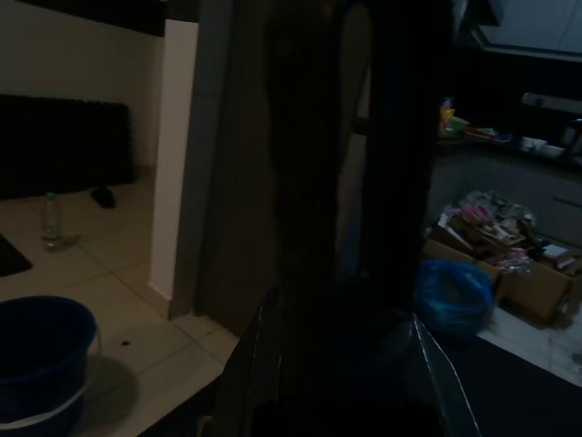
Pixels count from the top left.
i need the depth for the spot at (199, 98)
Around 111.8cm.
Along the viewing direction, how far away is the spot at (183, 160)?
The camera is 116.4cm from the spot at (183, 160).
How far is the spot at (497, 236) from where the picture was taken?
That's 173.2cm.
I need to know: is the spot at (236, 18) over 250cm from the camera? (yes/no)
no
